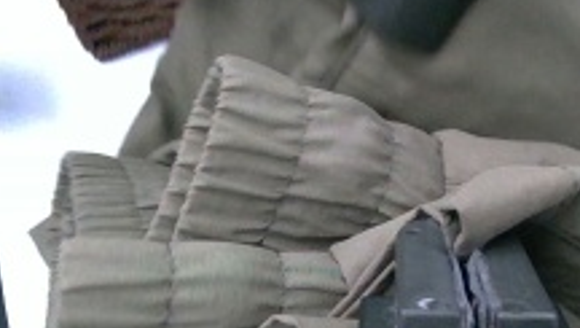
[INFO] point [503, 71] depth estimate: 13cm
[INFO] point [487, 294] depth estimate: 8cm
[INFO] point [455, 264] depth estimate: 8cm
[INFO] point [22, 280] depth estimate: 26cm
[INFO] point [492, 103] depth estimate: 12cm
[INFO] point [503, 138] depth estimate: 12cm
